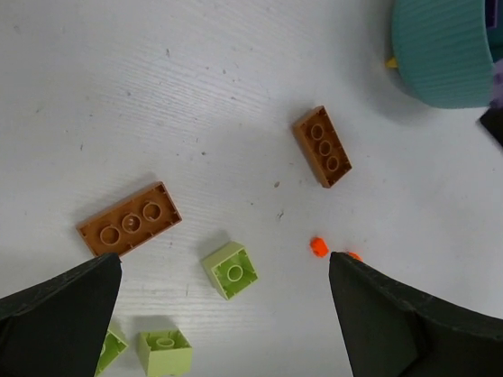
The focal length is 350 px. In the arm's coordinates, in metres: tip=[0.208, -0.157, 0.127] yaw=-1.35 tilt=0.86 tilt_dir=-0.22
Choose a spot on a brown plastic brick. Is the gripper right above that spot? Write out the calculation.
Brown plastic brick: pixel (146, 214)
Going straight down, the gripper lands at: (155, 225)
Gap right in the image ≈ -0.006 m
Gap up in the image ≈ 0.009 m
Image right, in the arm's axes = (cos(yaw), sin(yaw)) = (cos(-1.35), sin(-1.35)) = (0.219, -0.976)
Image up, in the arm's axes = (-sin(yaw), cos(yaw)) = (0.976, 0.219)
Move = gap right × image right + gap up × image up = -0.006 × (0.219, -0.976) + 0.009 × (0.976, 0.219) = (0.007, 0.008) m
New position = tip + move = (0.208, -0.157) + (0.007, 0.008) = (0.215, -0.149) m
Distance to move = √(0.007² + 0.008²) = 0.011 m
Lined up (within 0.02 m)? 0.011 < 0.02, so yes
